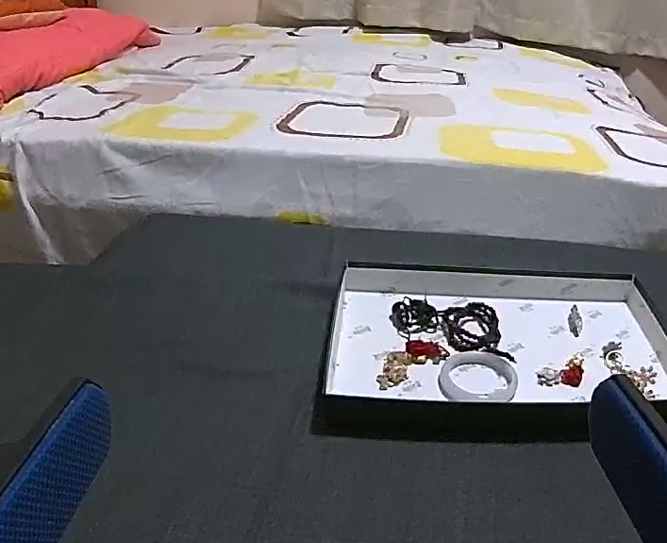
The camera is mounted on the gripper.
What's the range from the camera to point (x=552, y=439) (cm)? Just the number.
43.4

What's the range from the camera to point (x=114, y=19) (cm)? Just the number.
161.3

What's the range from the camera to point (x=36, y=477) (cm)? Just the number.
8.4

